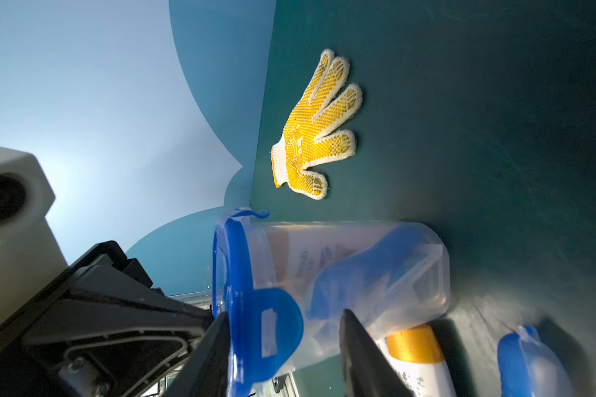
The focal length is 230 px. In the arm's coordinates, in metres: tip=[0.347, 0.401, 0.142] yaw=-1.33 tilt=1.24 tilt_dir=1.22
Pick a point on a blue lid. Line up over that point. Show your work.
Blue lid: pixel (264, 311)
Spot straight below the gripper: (291, 326)
Offset right in the picture ≈ -0.002 m
Offset up in the picture ≈ 0.007 m
Picture right, in the arm's axes = (cos(yaw), sin(yaw)) = (cos(-1.33), sin(-1.33)) = (0.238, -0.971)
Picture up, in the arm's axes = (-sin(yaw), cos(yaw)) = (0.971, 0.238)
Move = offset right × picture right + offset up × picture up = -0.002 × (0.238, -0.971) + 0.007 × (0.971, 0.238) = (0.006, 0.004) m
New position = tip + move = (0.347, 0.401) + (0.006, 0.004) = (0.353, 0.405) m
Distance to move = √(0.006² + 0.004²) = 0.007 m
Lined up to begin with (within 0.02 m)? 0.007 < 0.02, so yes
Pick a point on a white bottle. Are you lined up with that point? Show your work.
White bottle: pixel (409, 348)
Spot straight below the gripper: (291, 326)
Offset right in the picture ≈ -0.027 m (as if seen from straight overhead; perspective puts the point's pixel right of the landing spot)
Offset up in the picture ≈ -0.038 m
Picture right, in the arm's axes = (cos(yaw), sin(yaw)) = (cos(-1.33), sin(-1.33)) = (0.238, -0.971)
Picture up, in the arm's axes = (-sin(yaw), cos(yaw)) = (0.971, 0.238)
Move = offset right × picture right + offset up × picture up = -0.027 × (0.238, -0.971) + (-0.038) × (0.971, 0.238) = (-0.043, 0.017) m
New position = tip + move = (0.347, 0.401) + (-0.043, 0.017) = (0.304, 0.418) m
Distance to move = √((-0.043)² + 0.017²) = 0.046 m
Lined up (within 0.02 m)? 0.046 ≥ 0.02, so no
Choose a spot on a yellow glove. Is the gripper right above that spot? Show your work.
Yellow glove: pixel (308, 146)
Spot straight below the gripper: (291, 326)
Offset right in the picture ≈ -0.190 m (as if seen from straight overhead; perspective puts the point's pixel right of the landing spot)
Offset up in the picture ≈ 0.137 m
Picture right, in the arm's axes = (cos(yaw), sin(yaw)) = (cos(-1.33), sin(-1.33)) = (0.238, -0.971)
Picture up, in the arm's axes = (-sin(yaw), cos(yaw)) = (0.971, 0.238)
Move = offset right × picture right + offset up × picture up = -0.190 × (0.238, -0.971) + 0.137 × (0.971, 0.238) = (0.088, 0.217) m
New position = tip + move = (0.347, 0.401) + (0.088, 0.217) = (0.435, 0.618) m
Distance to move = √(0.088² + 0.217²) = 0.234 m
Lined up (within 0.02 m)? 0.234 ≥ 0.02, so no
